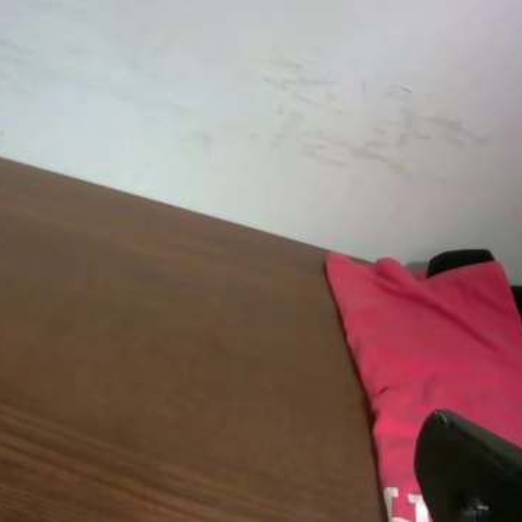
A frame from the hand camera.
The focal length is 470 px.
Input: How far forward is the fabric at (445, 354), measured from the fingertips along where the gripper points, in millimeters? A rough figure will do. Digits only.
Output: 294
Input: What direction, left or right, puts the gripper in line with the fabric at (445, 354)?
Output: right
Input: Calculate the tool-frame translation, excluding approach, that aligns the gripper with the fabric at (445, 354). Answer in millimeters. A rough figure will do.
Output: 230 right, 193 down
